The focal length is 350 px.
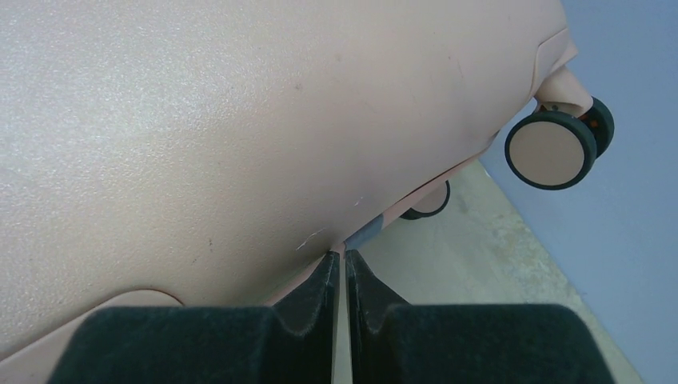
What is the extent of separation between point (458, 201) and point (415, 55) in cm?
30.7

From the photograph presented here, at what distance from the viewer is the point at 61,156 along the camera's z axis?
0.081 metres

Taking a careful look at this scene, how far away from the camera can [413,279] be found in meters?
0.361

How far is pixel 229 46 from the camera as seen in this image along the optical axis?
0.098 metres

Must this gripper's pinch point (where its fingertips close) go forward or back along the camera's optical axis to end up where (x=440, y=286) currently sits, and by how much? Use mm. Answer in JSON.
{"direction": "forward", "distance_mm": 223}

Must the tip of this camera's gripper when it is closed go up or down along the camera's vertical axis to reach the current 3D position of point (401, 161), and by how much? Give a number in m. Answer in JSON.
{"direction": "up", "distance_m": 0.041}

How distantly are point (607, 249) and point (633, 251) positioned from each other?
0.024 metres

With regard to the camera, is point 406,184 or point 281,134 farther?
point 406,184

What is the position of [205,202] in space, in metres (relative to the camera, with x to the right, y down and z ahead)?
(-0.040, 0.002, 0.099)

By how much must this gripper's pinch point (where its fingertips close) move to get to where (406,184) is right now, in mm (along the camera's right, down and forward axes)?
(29, -32, 5)

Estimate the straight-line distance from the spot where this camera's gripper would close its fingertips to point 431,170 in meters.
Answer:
0.058

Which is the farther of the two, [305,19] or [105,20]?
[305,19]

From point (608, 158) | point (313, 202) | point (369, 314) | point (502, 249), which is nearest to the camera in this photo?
point (369, 314)

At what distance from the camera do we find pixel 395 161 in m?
0.142

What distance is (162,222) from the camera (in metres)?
0.094

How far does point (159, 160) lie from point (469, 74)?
0.129 metres

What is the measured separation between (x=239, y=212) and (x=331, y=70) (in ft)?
0.180

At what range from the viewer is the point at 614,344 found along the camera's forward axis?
0.448m

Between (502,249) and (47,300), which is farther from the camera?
(502,249)

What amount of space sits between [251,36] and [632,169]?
14.96 inches

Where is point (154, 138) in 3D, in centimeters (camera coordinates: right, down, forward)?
(-5.0, -1.5, 9.0)

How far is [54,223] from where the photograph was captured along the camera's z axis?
3.17 inches

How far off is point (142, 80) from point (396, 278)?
0.307 metres

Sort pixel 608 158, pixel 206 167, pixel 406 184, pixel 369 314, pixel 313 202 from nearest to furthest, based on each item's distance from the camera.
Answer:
pixel 369 314 → pixel 206 167 → pixel 313 202 → pixel 406 184 → pixel 608 158

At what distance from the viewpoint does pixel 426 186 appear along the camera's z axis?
0.167 metres

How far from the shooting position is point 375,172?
13.7 centimetres

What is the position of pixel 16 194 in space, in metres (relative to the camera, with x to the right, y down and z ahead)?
(-0.074, -0.001, 0.077)
